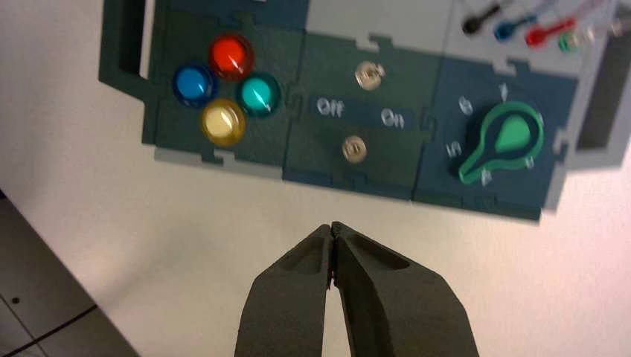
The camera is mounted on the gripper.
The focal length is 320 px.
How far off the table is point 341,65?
approx. 84 mm
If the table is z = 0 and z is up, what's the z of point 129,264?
approx. 0 mm
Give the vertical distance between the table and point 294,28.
approx. 84 mm
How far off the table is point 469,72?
approx. 85 mm
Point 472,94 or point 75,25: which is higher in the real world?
point 472,94
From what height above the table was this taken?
approx. 321 mm
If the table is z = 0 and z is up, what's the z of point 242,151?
approx. 84 mm
